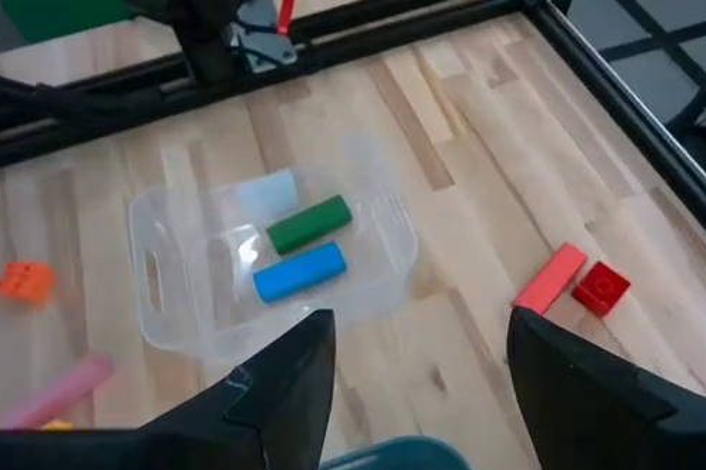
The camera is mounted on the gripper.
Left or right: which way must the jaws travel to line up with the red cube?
Right.

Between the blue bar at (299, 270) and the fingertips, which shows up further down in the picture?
The fingertips.

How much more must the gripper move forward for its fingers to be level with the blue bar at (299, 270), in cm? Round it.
27 cm.

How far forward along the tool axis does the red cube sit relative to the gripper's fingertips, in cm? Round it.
24 cm.

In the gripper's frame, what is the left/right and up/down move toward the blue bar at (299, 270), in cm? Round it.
Left: 8 cm; down: 9 cm.

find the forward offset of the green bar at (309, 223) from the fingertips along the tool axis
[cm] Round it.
30 cm.

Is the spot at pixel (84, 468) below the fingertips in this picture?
Yes.

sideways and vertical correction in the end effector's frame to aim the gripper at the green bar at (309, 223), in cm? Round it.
Left: 8 cm; down: 6 cm.

